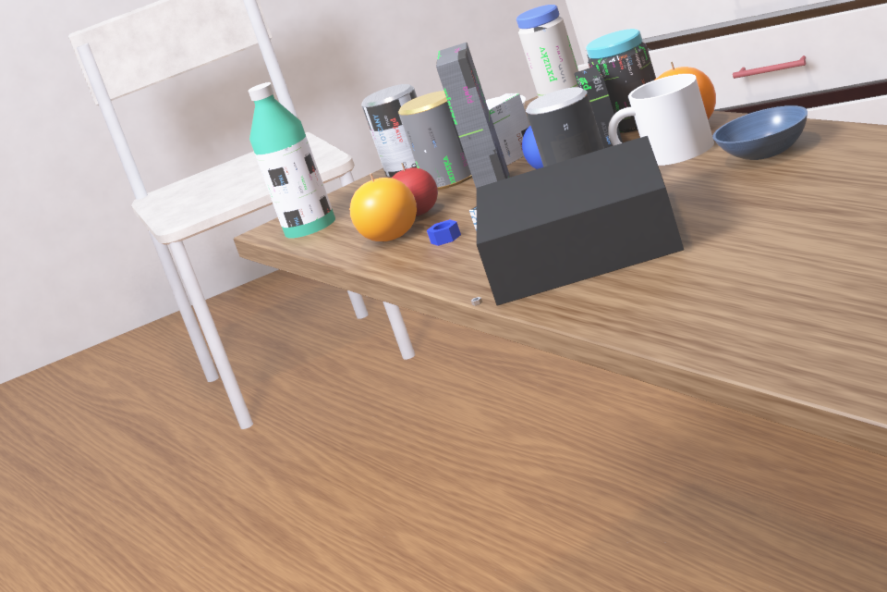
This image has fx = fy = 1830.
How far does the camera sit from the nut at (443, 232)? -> 7 feet.
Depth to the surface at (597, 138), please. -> 7 feet.
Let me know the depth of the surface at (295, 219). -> 8 feet.
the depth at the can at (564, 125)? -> 7 feet.
